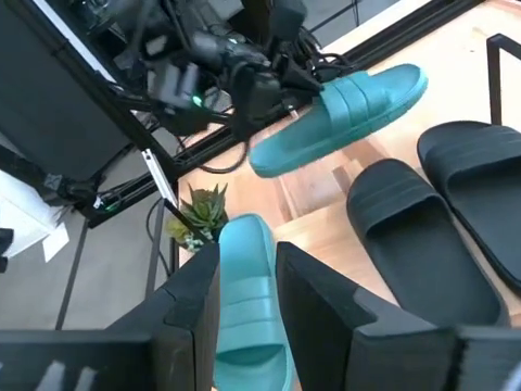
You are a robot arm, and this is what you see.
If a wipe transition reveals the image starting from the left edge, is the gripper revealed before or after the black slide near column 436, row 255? Before
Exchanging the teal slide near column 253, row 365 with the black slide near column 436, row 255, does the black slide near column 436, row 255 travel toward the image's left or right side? Left
